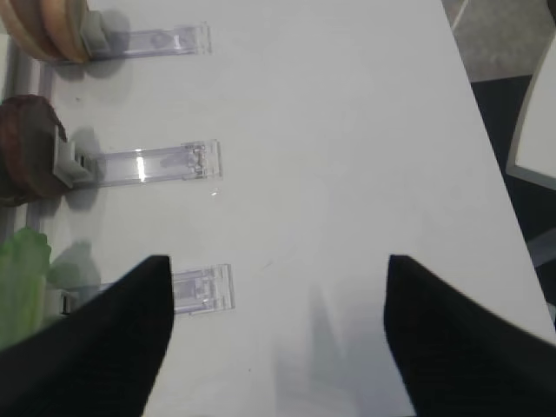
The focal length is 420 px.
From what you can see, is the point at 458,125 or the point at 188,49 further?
the point at 188,49

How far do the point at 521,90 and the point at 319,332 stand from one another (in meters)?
1.178

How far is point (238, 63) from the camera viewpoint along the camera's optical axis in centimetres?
45.6

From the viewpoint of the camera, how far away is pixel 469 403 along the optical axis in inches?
2.93

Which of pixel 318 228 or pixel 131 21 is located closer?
pixel 318 228

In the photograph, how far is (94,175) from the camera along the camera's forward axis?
0.404m

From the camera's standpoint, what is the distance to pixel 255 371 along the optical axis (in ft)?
1.126

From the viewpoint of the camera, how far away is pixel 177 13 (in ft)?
1.569

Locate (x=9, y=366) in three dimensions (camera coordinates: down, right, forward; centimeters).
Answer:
(2.6, -4.2, 6.6)

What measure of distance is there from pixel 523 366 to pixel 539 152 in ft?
1.632

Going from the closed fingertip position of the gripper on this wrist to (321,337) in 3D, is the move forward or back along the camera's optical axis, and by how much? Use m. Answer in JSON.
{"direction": "forward", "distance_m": 0.231}

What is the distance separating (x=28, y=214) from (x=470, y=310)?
405 mm

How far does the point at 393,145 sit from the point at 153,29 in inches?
11.37

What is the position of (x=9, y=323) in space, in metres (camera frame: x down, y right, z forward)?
(0.081, -0.170, 0.269)

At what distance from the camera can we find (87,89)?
440 mm

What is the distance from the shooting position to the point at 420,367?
0.321 ft

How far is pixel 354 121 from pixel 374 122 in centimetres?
2.0

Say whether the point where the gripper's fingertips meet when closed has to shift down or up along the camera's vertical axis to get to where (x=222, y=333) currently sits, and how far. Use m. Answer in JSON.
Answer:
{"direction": "down", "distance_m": 0.090}

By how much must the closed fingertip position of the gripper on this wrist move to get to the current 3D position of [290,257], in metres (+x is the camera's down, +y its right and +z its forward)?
(0.031, 0.009, 0.256)

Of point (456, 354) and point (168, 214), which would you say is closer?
point (456, 354)

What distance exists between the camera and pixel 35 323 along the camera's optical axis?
302mm

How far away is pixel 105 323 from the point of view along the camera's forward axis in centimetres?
8.1

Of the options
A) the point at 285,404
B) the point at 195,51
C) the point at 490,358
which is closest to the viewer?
the point at 490,358

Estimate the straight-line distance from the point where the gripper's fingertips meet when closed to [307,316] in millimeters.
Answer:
251

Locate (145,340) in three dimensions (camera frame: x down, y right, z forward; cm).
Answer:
(3.4, -3.1, 9.9)

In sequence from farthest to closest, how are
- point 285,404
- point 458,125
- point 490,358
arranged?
1. point 458,125
2. point 285,404
3. point 490,358

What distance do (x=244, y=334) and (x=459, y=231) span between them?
21.4 cm
